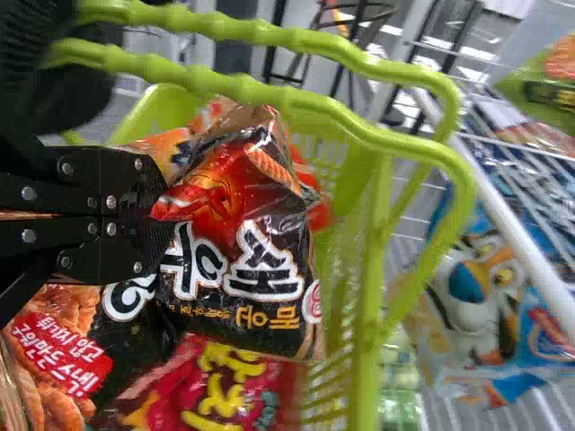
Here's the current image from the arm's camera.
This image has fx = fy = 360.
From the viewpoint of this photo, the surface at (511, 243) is 20.3 centimetres away.
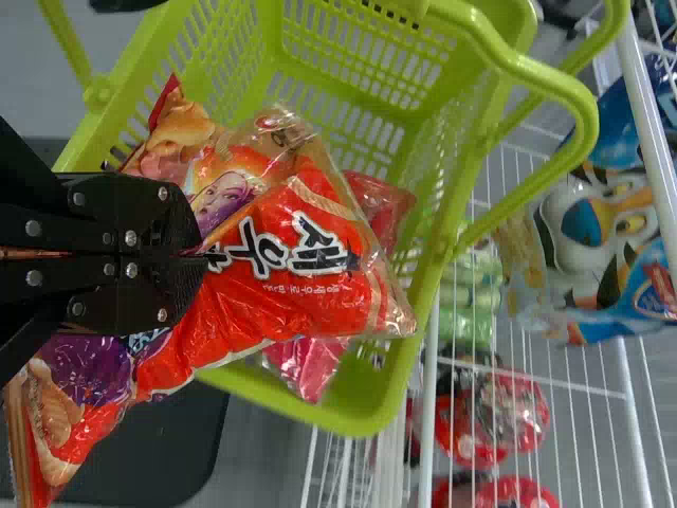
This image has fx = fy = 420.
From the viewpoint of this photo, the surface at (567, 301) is 41.7 centimetres away.
